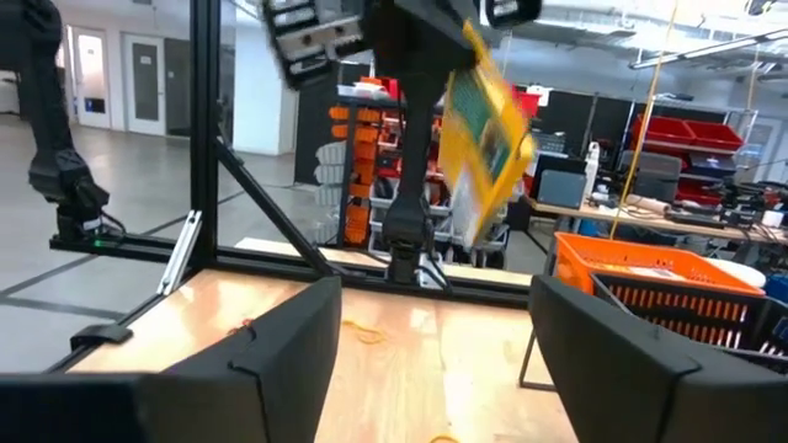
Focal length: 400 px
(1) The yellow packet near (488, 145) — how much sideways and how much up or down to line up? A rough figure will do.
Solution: The move is 0.03 m right and 0.02 m up.
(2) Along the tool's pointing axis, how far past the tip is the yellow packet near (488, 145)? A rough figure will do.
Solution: Looks like 0.10 m.
